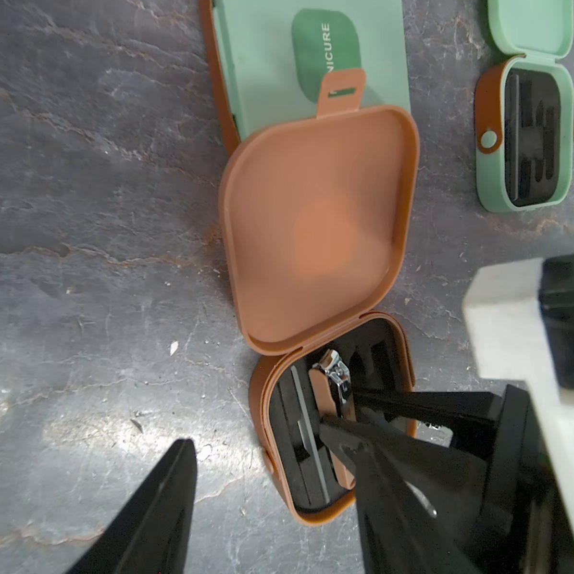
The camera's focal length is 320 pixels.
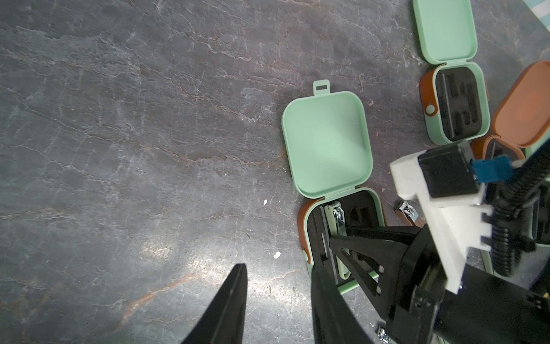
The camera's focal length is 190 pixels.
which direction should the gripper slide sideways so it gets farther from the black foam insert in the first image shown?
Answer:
left
